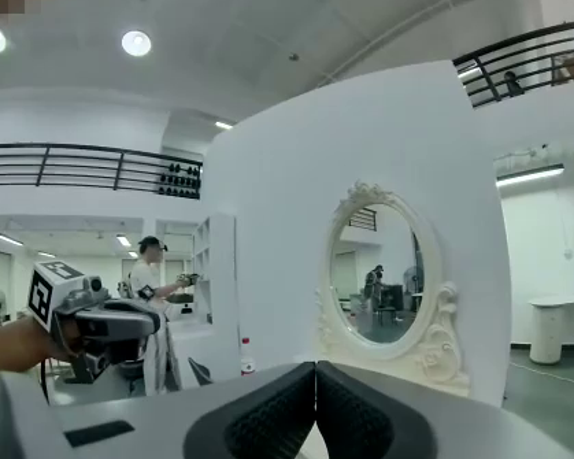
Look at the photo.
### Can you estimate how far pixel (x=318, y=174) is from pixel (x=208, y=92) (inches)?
187.9 inches

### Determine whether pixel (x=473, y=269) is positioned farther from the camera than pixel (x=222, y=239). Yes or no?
no

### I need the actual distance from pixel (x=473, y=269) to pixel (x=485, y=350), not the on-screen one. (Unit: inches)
9.8 inches

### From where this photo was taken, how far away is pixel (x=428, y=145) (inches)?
24.3 inches

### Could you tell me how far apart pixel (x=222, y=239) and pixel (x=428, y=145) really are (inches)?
70.8 inches

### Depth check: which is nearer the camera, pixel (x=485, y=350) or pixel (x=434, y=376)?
pixel (x=485, y=350)

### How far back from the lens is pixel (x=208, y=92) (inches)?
172.8 inches

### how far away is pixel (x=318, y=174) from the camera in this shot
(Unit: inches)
43.1 inches

